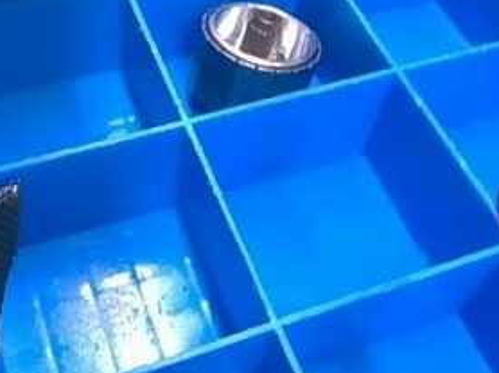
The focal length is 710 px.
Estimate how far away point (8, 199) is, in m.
0.099
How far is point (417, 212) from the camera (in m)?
0.184
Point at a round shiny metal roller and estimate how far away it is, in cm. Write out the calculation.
Position in the image: (259, 54)
Endpoints: (198, 61), (317, 36)
Apparent span = √((317 - 198)² + (61 - 36)²) = 122 px
Actual span ≈ 3.5 cm
Distance from the camera = focal length × actual span / apparent span = 710 × 3.5 / 122 = 20.4 cm
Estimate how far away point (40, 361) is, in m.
0.165
